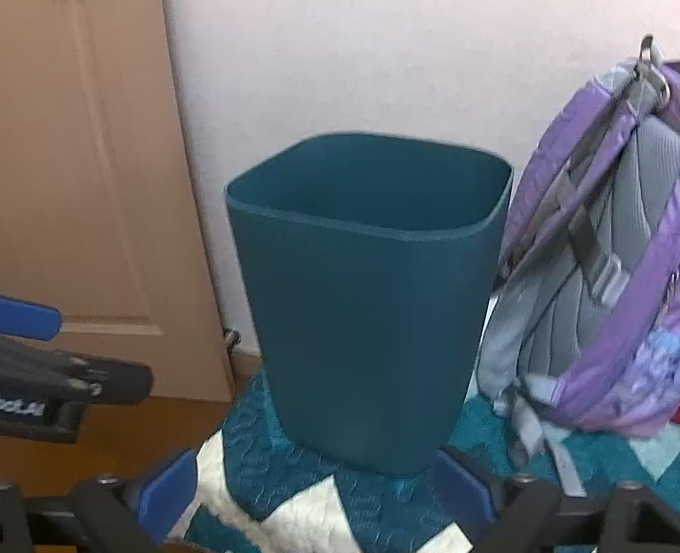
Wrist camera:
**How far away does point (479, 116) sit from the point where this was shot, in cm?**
68.5 cm

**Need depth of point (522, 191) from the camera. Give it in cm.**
60.9 cm

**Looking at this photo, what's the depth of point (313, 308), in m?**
0.388 m

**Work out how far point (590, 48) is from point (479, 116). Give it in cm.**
20.1 cm

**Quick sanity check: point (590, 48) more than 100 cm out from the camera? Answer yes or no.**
no

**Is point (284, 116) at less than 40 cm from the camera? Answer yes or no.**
no

